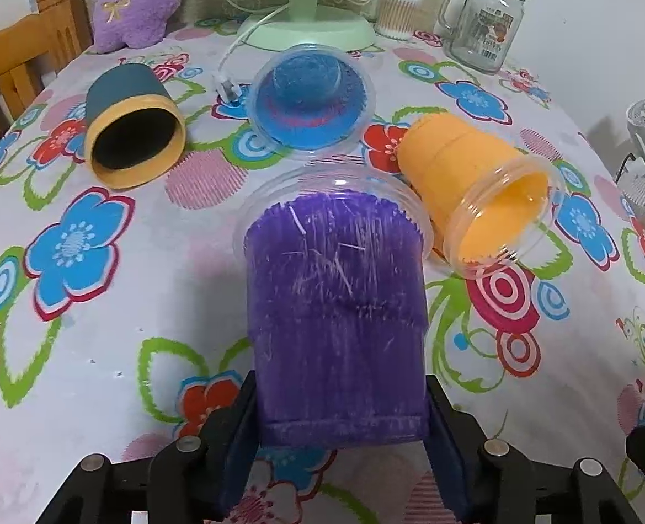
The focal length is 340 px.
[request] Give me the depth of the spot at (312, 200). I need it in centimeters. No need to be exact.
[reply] Roughly 10 centimeters from the viewpoint.
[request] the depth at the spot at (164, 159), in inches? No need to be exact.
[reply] 8 inches, roughly.
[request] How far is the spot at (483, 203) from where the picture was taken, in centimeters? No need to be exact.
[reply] Close to 13 centimeters.
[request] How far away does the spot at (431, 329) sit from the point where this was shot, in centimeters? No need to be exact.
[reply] Its depth is about 16 centimeters.
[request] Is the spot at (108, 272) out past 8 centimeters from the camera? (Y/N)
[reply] Y
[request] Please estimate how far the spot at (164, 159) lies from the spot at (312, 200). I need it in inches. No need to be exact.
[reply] 6 inches
